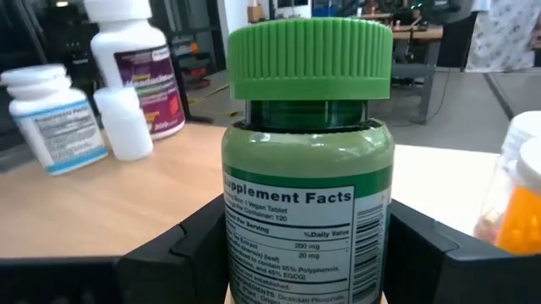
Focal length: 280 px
> Which of the green-capped plastic pill bottle located at (307, 152) or the orange bottle located at (519, 236) does not have the other one to its left, from the camera's view?
the green-capped plastic pill bottle
> Placing cropped thumbnails of the green-capped plastic pill bottle located at (307, 152) and the orange bottle located at (519, 236) side by side in their original left-to-right order, which would be at the right end, the green-capped plastic pill bottle located at (307, 152) or the orange bottle located at (519, 236)?
the orange bottle
